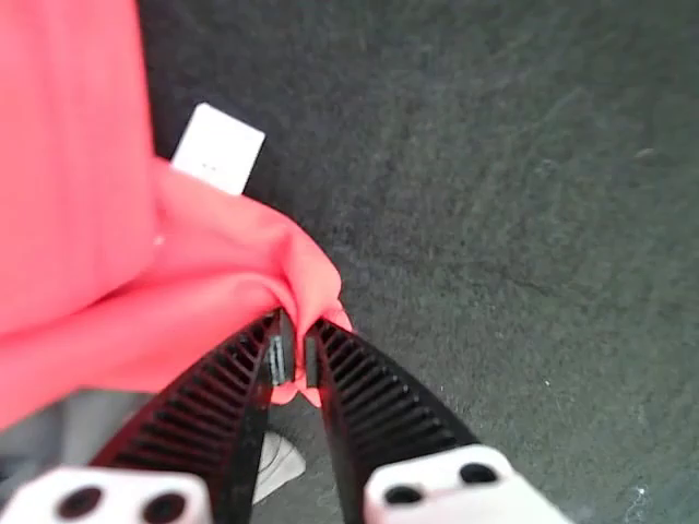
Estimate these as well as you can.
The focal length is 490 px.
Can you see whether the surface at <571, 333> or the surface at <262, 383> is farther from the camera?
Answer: surface at <571, 333>
